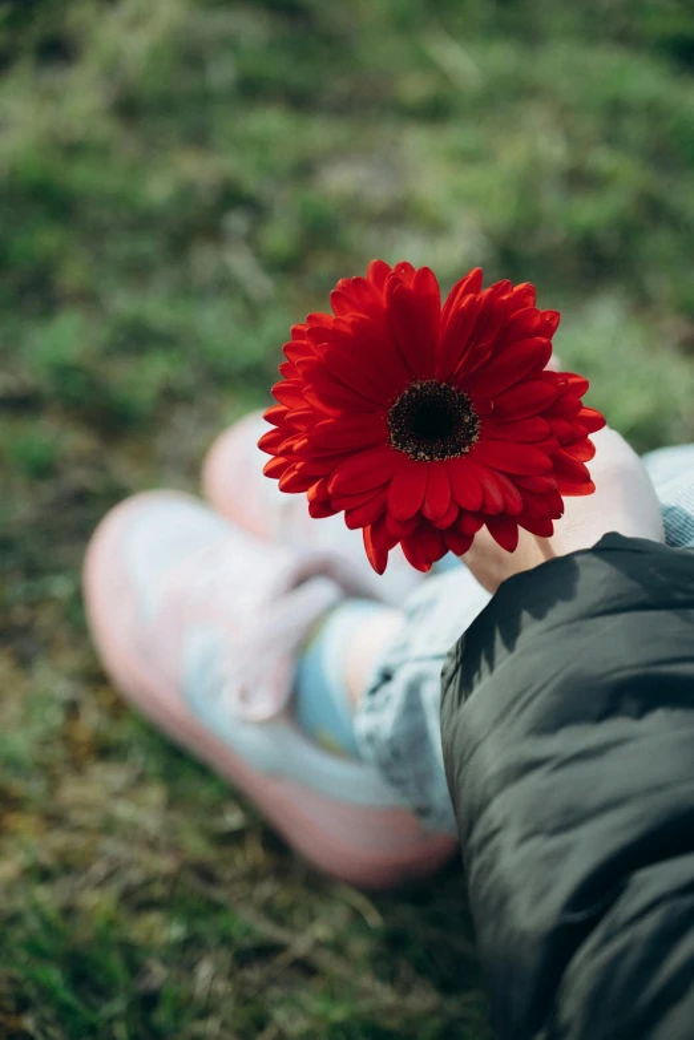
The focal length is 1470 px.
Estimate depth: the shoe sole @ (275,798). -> About 700 mm.
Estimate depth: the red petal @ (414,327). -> About 483 mm.
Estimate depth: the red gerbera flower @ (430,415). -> About 493 mm.
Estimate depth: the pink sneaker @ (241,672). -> About 670 mm.
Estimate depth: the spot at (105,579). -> About 777 mm.
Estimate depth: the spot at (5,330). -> About 922 mm.
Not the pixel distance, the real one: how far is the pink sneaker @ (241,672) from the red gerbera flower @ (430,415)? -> About 220 mm.
